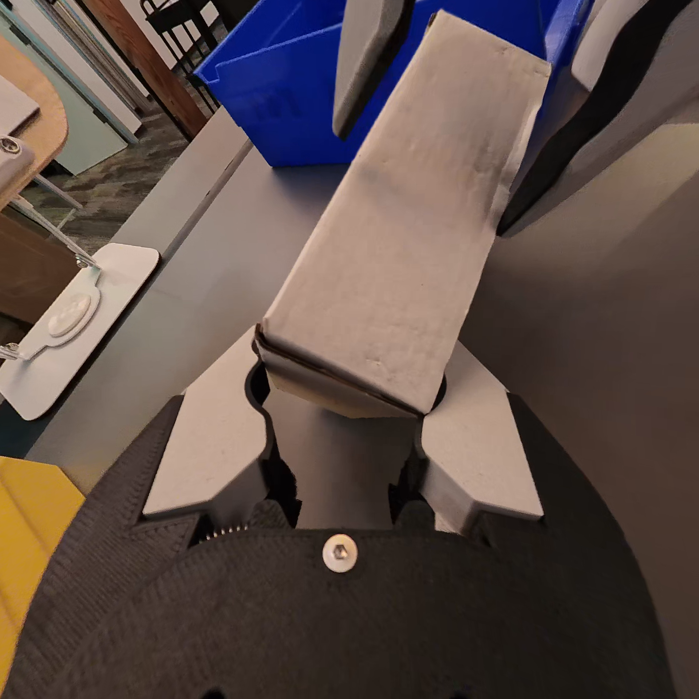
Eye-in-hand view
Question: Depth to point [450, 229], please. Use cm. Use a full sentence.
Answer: Point [450, 229] lies at roughly 9.1 centimeters from the camera.

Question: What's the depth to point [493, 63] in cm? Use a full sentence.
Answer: In this image, the depth of point [493, 63] is roughly 10.9 centimeters.

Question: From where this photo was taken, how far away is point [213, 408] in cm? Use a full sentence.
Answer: The range from the camera to point [213, 408] is 8.5 centimeters.

